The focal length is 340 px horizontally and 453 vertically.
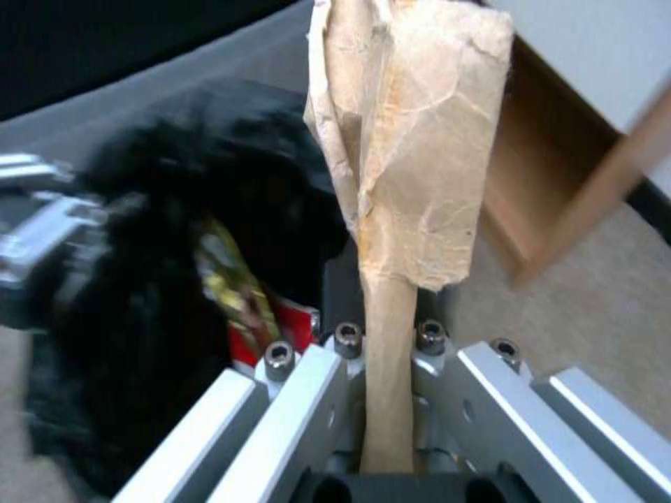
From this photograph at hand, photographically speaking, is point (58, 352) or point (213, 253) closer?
point (58, 352)

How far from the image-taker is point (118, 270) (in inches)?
9.06

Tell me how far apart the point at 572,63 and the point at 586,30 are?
0.098ft

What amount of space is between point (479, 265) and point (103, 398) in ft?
1.897

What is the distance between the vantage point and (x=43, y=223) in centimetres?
18.9

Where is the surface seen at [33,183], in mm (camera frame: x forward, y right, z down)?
(199, -178, -31)

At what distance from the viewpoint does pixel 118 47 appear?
1.545 ft

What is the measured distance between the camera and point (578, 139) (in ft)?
2.158

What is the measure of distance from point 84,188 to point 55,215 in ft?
0.066

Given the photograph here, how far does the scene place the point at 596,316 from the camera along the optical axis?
0.591m

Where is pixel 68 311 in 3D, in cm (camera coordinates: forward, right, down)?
(19.6, -15.5, 2.5)

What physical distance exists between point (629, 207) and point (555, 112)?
0.688ft

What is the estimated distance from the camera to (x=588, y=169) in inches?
24.59

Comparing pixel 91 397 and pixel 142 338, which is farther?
pixel 142 338

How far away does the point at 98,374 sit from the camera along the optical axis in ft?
0.740

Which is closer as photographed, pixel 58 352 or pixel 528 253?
pixel 58 352

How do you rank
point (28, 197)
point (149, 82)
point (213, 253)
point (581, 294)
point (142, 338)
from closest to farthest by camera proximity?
1. point (28, 197)
2. point (142, 338)
3. point (213, 253)
4. point (149, 82)
5. point (581, 294)

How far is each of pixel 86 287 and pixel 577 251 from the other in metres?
0.750

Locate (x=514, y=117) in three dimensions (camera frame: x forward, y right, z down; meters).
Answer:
(0.680, 0.359, -0.205)

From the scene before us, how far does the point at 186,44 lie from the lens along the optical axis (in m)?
0.523

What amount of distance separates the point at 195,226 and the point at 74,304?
0.111 m

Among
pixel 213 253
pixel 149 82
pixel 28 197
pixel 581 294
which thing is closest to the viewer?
pixel 28 197

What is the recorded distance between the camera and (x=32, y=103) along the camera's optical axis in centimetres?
45.4
